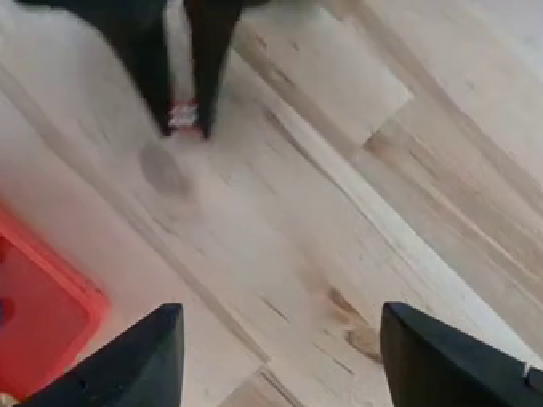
> Find the distance between the wooden table located at x=471, y=185 and the camera. Tell me briefly.
I'd estimate 24.2 cm.
> What depth would a depth sensor at the camera report for point x=346, y=234? Tell me briefly.
The depth is 24.4 cm.
> Along the viewing direction, how far away is point x=45, y=220? Tell me briefly.
Point x=45, y=220 sits about 25.5 cm away.
> How distant is point x=45, y=220 from the wooden table located at x=471, y=185? Tell me briefly.
I get 20.5 cm.
> How far away does point x=404, y=143 sit from the point where this was shot? Tell me briefly.
About 24.6 cm.
> What is the true 3D distance from point x=314, y=225 to point x=396, y=53? Tell me briefly.
Around 8.8 cm, point to point.
> Estimate depth: point x=237, y=218. Tell me briefly.
24.8 cm.
> how far is point x=346, y=234 from point x=237, y=218 in real life
Tell me briefly.
5.1 cm
